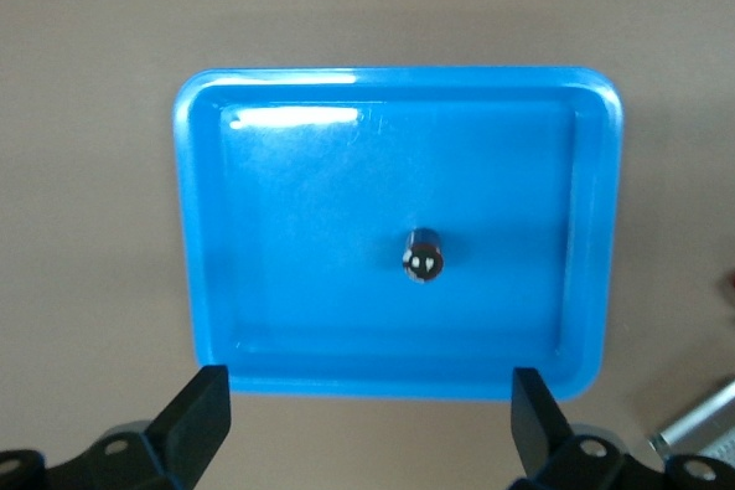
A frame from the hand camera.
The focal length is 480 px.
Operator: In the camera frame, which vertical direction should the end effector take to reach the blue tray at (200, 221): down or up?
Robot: up
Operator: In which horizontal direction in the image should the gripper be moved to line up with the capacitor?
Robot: right
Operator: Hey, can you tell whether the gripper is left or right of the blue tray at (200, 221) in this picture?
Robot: right
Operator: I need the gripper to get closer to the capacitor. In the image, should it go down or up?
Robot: up
